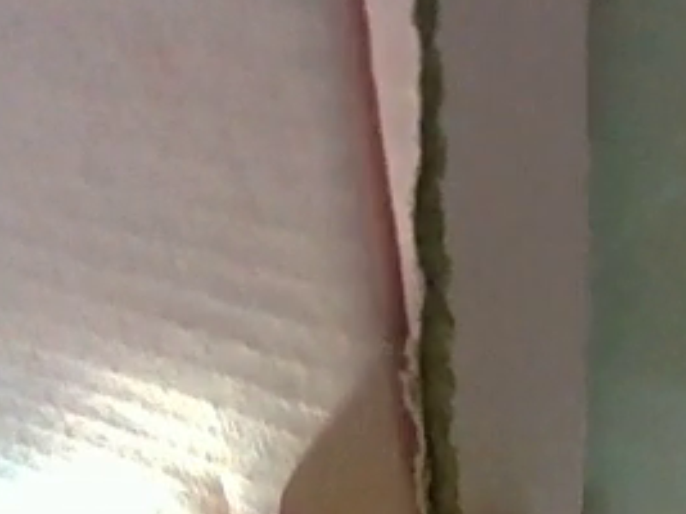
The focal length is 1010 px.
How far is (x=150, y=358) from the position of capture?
0.306 ft

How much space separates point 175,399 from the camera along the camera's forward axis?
0.094 m

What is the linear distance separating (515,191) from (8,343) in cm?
5.8

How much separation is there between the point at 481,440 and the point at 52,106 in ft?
0.145

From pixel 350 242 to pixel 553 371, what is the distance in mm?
30

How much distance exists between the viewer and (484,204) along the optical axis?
0.074m

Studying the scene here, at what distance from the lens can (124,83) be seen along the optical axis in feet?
0.252

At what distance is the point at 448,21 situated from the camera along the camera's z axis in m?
0.063

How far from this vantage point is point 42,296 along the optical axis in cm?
9.8

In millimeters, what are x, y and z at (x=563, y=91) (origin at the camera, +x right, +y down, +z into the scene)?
(18, -13, 80)

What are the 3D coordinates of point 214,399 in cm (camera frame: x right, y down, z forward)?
(-1.1, 1.2, 9.1)

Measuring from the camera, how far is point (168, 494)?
0.339ft

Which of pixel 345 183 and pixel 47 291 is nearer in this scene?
pixel 345 183

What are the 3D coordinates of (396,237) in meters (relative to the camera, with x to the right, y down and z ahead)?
(0.004, -0.001, 0.070)

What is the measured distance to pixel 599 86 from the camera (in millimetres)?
88

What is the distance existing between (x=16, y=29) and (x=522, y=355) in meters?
0.049

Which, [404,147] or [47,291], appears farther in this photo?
[47,291]

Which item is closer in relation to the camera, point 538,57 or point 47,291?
point 538,57

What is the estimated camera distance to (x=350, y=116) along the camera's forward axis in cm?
6.7

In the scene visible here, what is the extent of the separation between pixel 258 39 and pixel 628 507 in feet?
0.246
